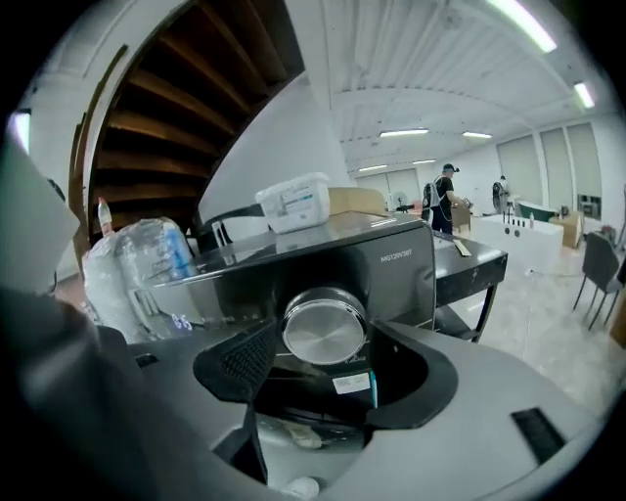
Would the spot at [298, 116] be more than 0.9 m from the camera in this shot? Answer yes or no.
Yes.
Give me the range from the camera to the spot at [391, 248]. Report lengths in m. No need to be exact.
About 0.1 m.
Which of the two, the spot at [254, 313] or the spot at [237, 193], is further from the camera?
The spot at [237, 193].
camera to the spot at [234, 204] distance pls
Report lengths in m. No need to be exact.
About 1.5 m.
